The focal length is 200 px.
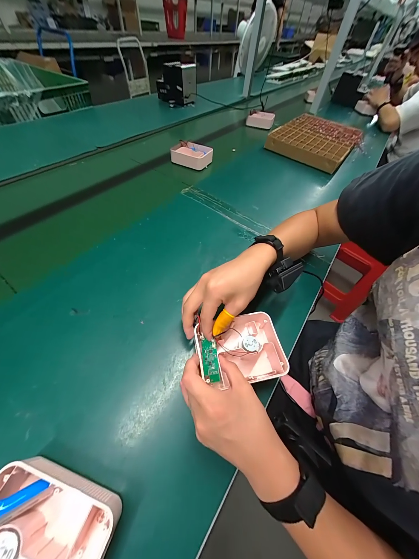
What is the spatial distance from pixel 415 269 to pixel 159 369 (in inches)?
14.01

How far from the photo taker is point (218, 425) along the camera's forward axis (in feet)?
0.69

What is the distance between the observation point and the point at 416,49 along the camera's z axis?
96.7 cm

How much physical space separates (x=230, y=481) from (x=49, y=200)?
0.85 m

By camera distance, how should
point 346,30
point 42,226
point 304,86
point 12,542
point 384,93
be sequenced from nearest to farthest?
point 12,542, point 42,226, point 346,30, point 384,93, point 304,86

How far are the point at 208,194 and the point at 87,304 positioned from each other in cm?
42.4

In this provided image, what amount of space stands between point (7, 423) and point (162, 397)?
19.1cm

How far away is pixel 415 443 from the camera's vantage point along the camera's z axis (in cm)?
18.5

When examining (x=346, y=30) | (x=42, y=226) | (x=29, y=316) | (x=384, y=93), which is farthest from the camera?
(x=384, y=93)

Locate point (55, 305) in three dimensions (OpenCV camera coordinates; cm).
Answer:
(-26.9, 4.6, 34.3)

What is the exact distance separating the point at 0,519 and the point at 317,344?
1.650 ft

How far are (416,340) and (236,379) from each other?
7.80 inches

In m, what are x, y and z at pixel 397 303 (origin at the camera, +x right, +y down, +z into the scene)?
(0.225, 0.028, 0.237)

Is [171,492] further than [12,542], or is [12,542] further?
[171,492]

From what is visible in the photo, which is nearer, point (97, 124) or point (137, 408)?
point (137, 408)

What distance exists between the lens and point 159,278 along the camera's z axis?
398 mm

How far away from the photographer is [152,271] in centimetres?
40.6

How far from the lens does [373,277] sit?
969 millimetres

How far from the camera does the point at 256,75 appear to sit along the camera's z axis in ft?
5.91

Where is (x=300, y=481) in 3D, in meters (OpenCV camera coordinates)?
(0.092, 0.204, 0.199)

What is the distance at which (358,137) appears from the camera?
0.82m

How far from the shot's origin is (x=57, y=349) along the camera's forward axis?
302 mm

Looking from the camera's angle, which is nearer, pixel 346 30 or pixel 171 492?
pixel 171 492
